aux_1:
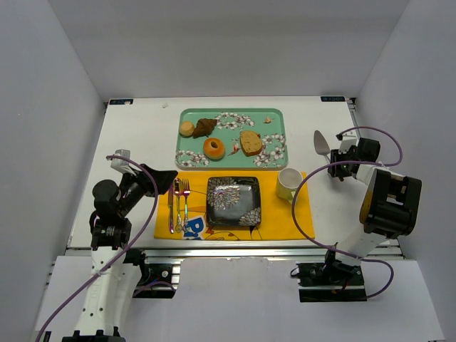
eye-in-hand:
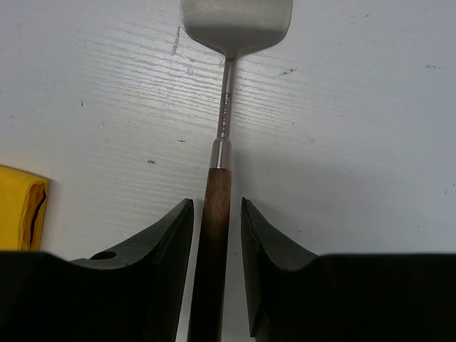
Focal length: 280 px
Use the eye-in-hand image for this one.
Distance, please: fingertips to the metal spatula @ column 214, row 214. The gap is 0.012 m.
